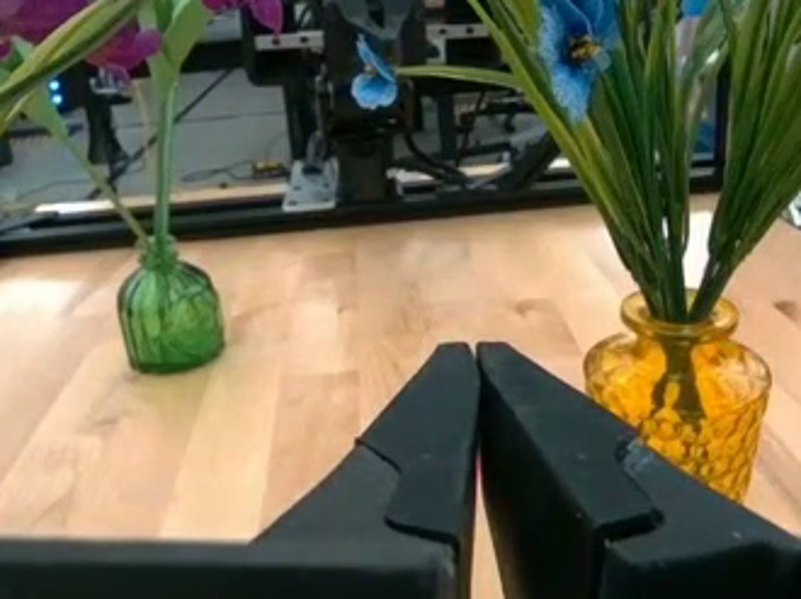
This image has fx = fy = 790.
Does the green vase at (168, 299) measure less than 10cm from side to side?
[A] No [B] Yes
B
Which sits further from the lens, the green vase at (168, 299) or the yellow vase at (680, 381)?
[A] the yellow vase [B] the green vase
B
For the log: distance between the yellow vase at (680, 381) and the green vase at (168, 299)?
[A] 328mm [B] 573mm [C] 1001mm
A
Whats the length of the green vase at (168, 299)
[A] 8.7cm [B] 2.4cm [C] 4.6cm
A
